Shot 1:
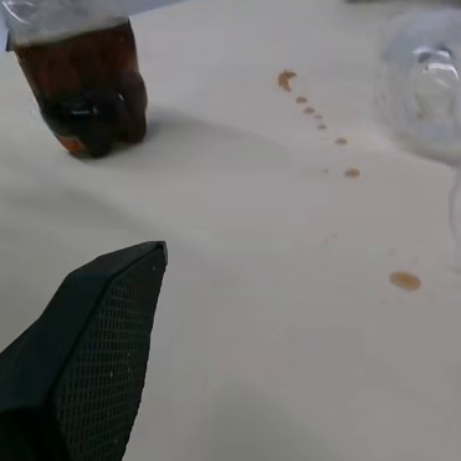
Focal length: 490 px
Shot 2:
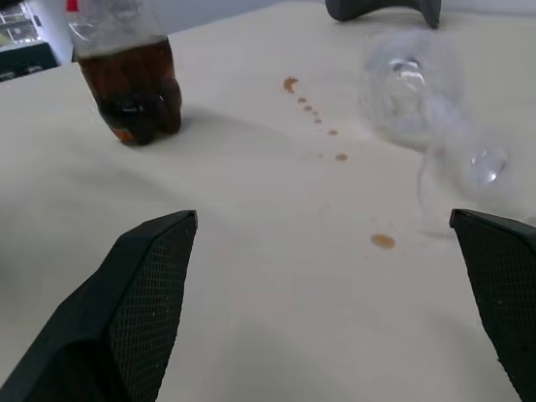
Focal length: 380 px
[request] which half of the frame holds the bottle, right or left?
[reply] left
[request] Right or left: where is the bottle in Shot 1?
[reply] left
